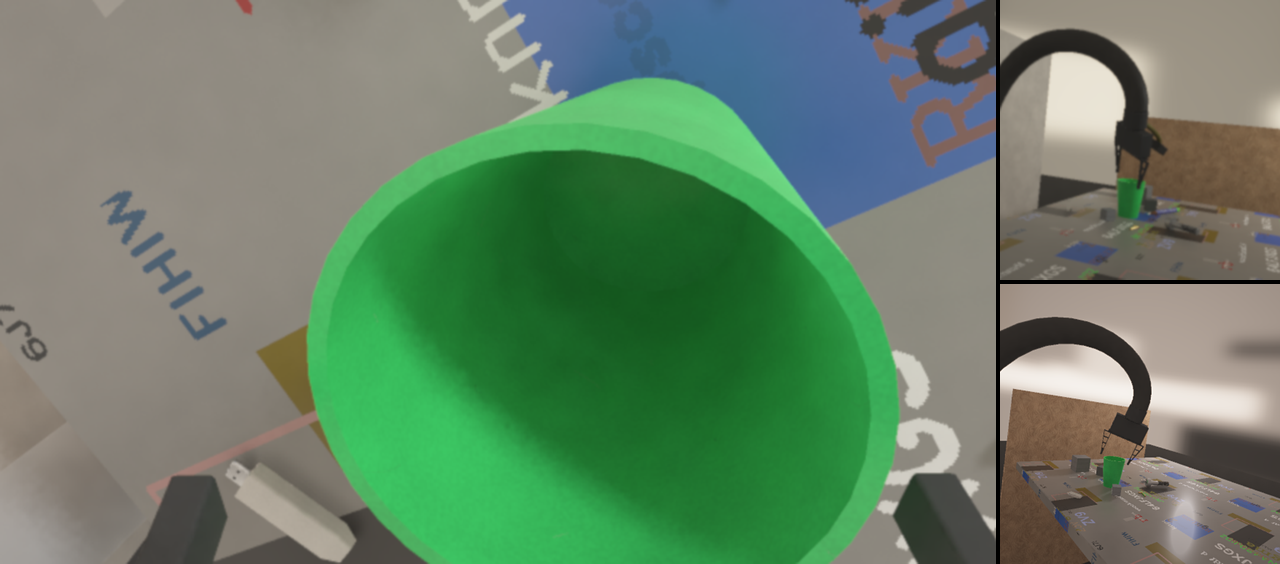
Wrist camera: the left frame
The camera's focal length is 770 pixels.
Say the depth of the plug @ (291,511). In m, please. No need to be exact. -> 0.25 m.
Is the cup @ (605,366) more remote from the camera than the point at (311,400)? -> No.
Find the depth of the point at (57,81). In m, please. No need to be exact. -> 0.22 m.
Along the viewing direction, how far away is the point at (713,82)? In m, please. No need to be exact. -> 0.17 m.
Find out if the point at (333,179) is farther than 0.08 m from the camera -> Yes.
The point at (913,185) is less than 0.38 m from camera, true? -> Yes.
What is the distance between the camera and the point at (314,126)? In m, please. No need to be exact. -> 0.20 m.
